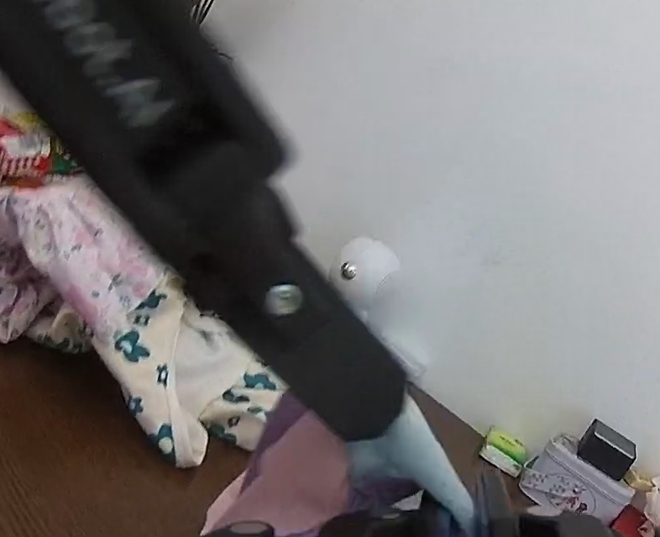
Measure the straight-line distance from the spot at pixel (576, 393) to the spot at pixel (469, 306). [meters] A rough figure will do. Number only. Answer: 0.16
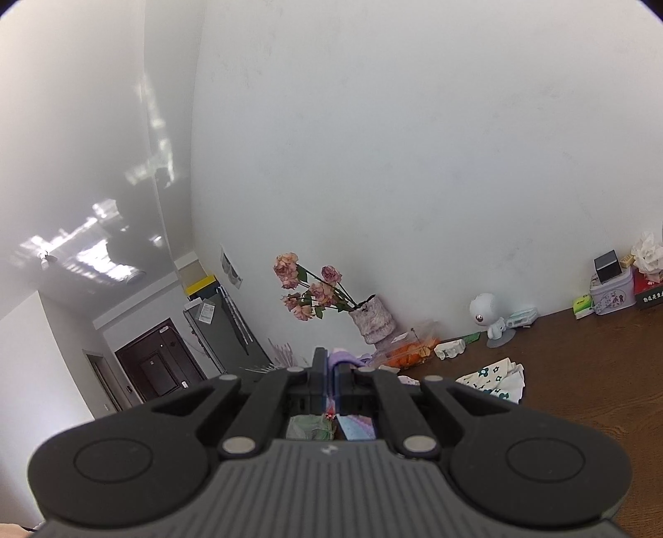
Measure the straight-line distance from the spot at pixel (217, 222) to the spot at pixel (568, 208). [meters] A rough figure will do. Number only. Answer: 2.37
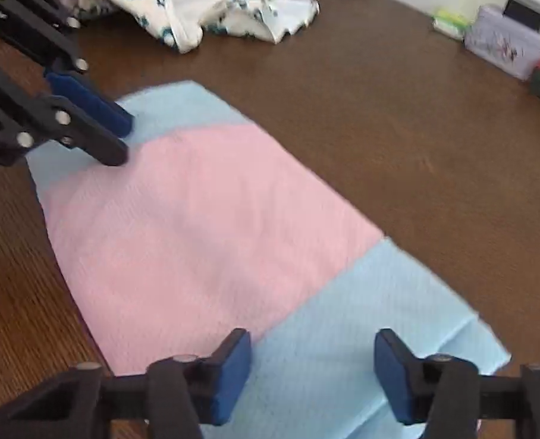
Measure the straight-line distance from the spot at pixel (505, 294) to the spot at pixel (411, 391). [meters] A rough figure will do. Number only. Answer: 0.17
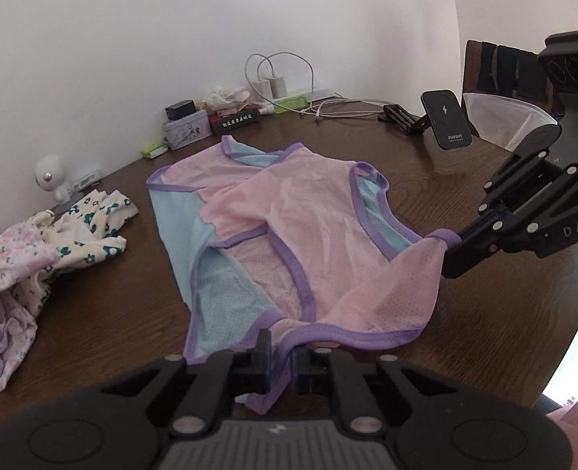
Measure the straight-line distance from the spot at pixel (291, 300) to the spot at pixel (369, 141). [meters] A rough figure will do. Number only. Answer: 0.34
